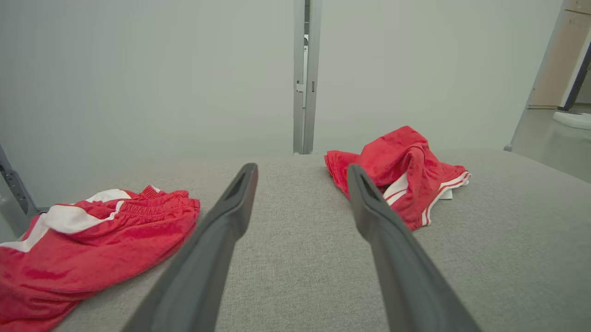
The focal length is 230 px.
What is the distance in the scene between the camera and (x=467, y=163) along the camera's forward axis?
19.94 inches

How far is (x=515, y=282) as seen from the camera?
0.239 metres

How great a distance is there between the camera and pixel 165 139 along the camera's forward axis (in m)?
0.782

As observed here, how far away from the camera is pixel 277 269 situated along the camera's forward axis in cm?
25.1

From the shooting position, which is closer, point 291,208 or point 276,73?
point 291,208

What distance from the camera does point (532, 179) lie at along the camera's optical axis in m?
0.446

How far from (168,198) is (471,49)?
1.069m

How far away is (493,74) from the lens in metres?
0.863

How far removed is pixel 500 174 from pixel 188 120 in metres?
0.867

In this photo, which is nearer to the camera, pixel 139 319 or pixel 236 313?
pixel 139 319

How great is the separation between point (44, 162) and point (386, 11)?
1273 millimetres

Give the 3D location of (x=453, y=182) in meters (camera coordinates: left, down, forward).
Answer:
(-0.272, 0.041, 0.382)

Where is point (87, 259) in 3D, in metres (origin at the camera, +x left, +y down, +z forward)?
(0.210, 0.103, 0.218)

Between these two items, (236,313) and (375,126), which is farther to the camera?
(375,126)

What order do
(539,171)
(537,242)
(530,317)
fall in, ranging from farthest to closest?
(539,171)
(537,242)
(530,317)

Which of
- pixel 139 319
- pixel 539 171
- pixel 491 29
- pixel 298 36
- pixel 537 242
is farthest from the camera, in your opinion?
pixel 491 29

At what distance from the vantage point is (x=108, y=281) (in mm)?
211

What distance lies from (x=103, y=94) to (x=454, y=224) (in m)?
0.960

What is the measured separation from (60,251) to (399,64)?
0.946 meters

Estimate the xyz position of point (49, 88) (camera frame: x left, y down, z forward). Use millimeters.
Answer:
(763, -217, 658)

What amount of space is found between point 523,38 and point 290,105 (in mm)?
937

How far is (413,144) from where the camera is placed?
363 mm

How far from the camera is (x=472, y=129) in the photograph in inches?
37.77
